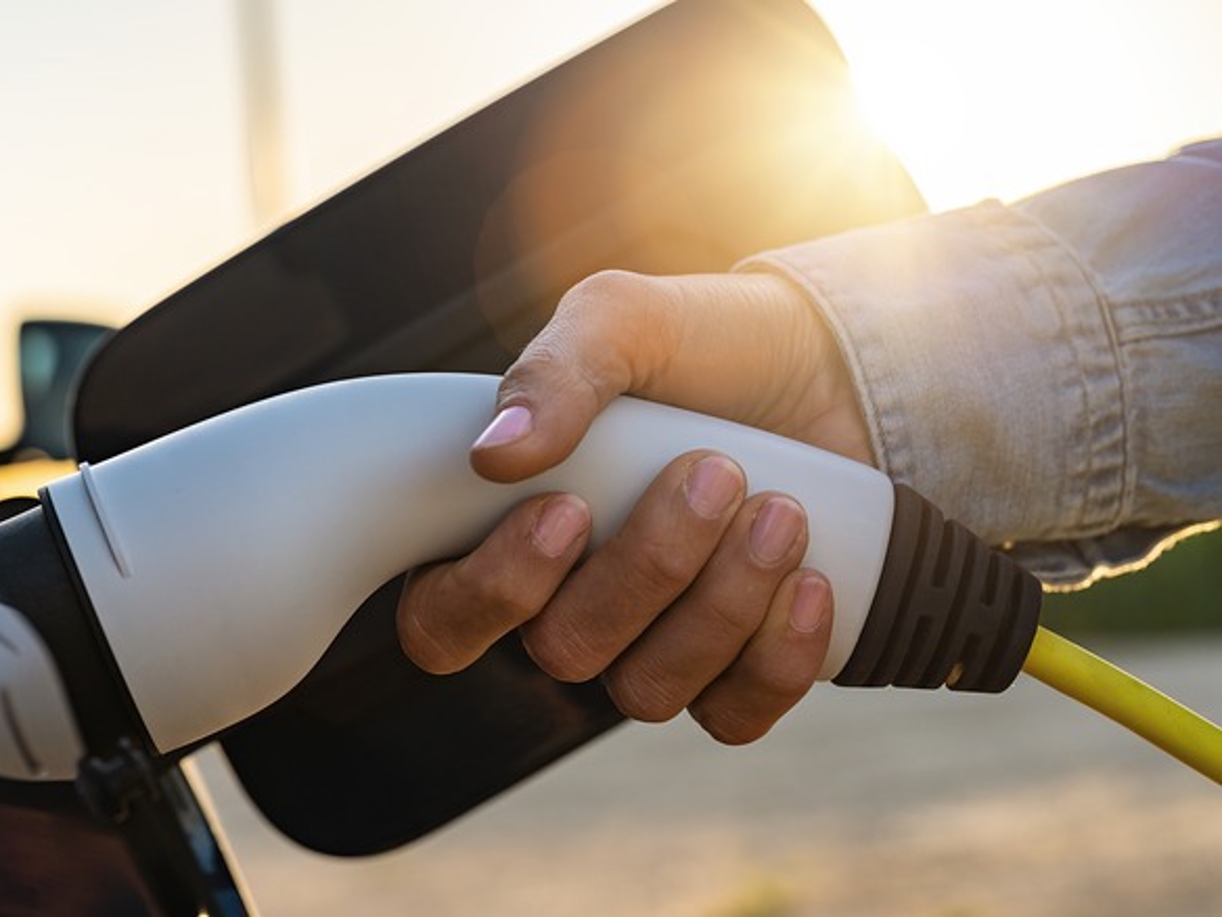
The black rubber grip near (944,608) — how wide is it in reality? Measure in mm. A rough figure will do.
Approximately 41 millimetres.
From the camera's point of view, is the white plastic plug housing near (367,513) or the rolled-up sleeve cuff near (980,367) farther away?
The rolled-up sleeve cuff is farther.
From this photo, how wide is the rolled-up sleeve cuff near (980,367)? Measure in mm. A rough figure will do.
About 100 millimetres across.
